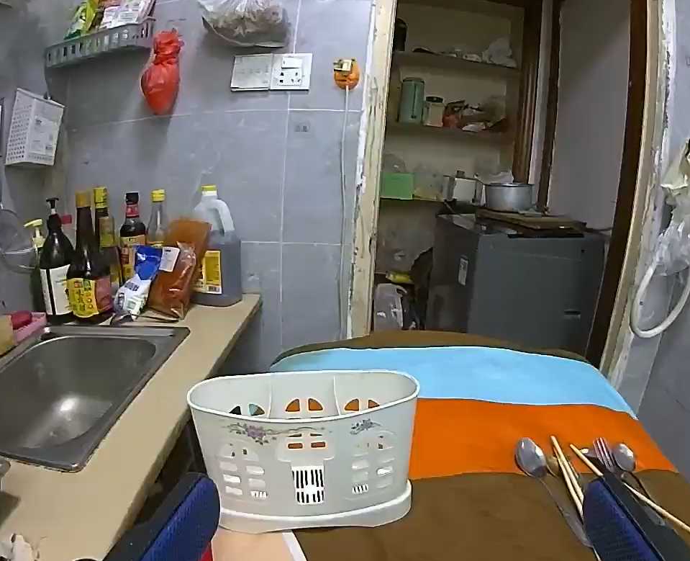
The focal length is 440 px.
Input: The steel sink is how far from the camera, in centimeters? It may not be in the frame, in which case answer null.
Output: 73.8
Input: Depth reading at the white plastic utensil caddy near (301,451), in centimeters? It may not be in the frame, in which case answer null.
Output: 31.6
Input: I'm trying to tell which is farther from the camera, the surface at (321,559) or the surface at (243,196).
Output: surface at (243,196)
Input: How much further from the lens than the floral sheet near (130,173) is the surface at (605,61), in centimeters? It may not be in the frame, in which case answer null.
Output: null
